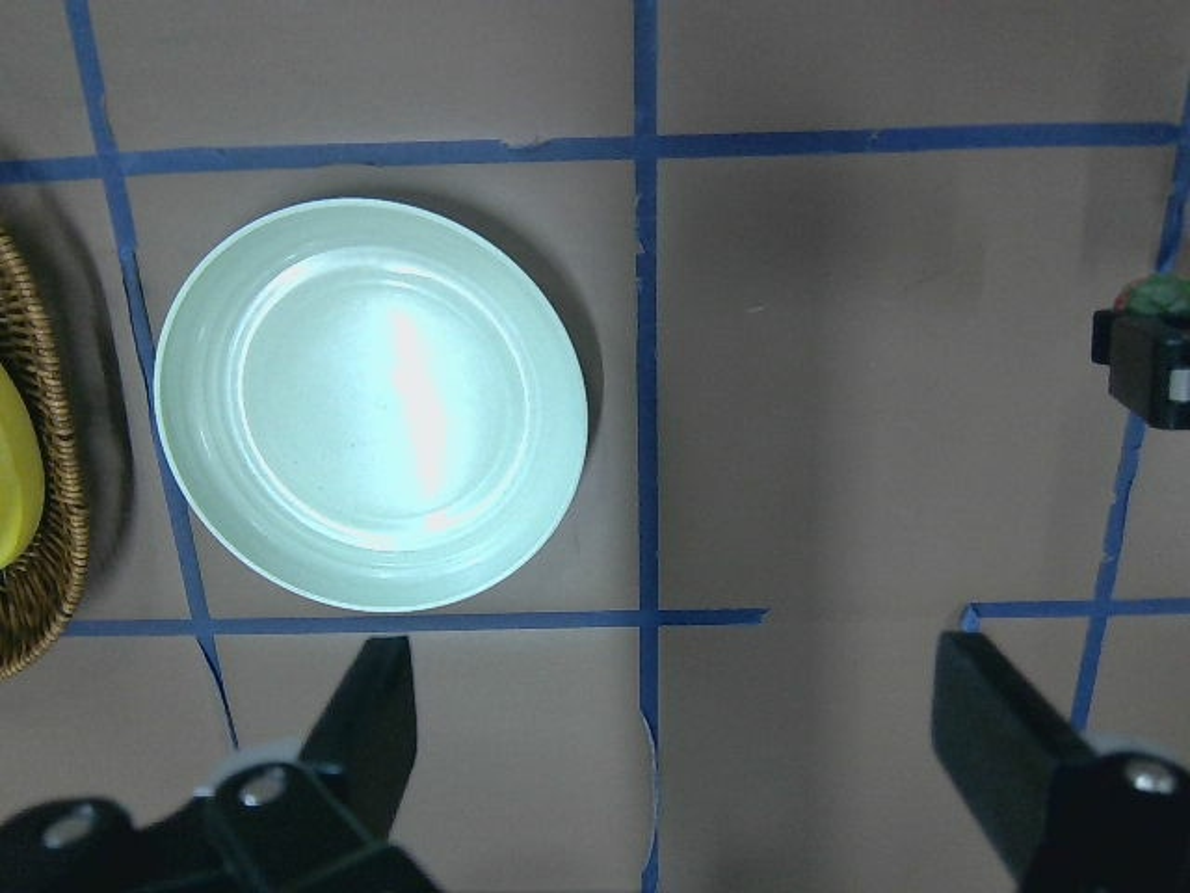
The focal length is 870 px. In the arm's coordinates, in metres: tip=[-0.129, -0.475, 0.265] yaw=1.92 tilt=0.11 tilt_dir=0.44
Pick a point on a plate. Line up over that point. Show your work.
Plate: at (369, 399)
Spot straight below the gripper: (639, 350)
Offset right in the picture ≈ -0.129 m
Offset up in the picture ≈ -0.020 m
Picture right, in the arm's axes = (cos(yaw), sin(yaw)) = (cos(1.92), sin(1.92)) = (-0.342, 0.940)
Picture up, in the arm's axes = (-sin(yaw), cos(yaw)) = (-0.940, -0.342)
Move = offset right * picture right + offset up * picture up = -0.129 * (-0.342, 0.940) + (-0.020) * (-0.940, -0.342) = (0.063, -0.114) m
New position = tip + move = (-0.129, -0.475) + (0.063, -0.114) = (-0.066, -0.589) m
Length of the move = sqrt(0.063^2 + (-0.114)^2) = 0.130 m
Lined up to begin with (within 0.02 m)? 0.130 >= 0.02, so no
